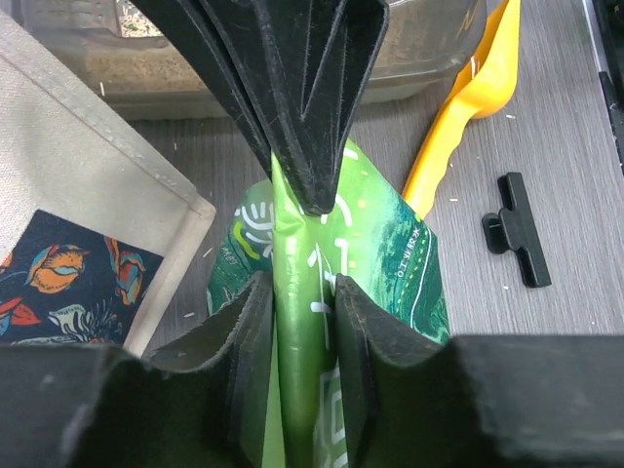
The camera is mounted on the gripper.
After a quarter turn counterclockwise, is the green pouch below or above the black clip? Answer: Below.
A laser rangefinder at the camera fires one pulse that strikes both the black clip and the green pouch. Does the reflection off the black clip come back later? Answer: Yes.
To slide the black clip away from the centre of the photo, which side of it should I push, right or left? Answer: Left.
